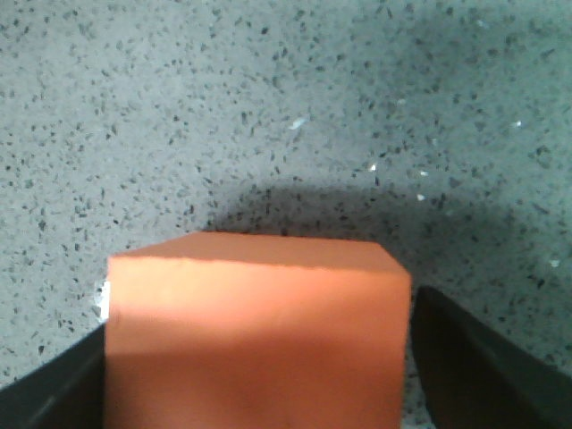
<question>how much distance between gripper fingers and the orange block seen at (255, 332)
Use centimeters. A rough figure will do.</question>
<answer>3 centimeters</answer>
